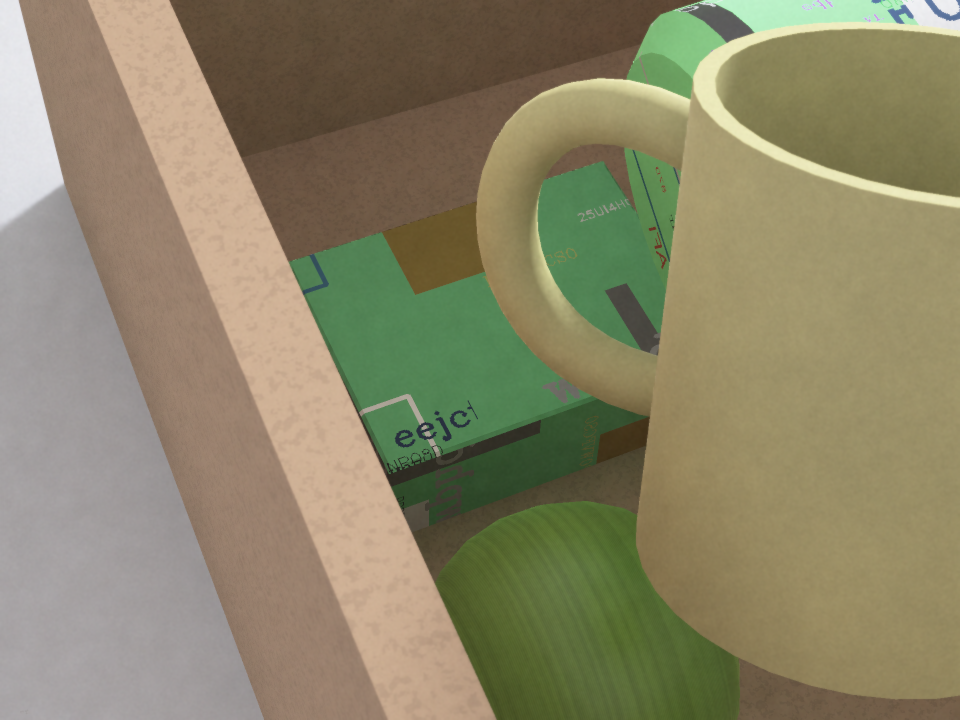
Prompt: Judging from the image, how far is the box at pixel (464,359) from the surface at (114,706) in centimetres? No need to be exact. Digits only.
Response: 11

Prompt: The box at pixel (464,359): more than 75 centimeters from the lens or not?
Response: No.

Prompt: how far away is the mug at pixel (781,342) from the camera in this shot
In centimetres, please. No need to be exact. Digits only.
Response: 23

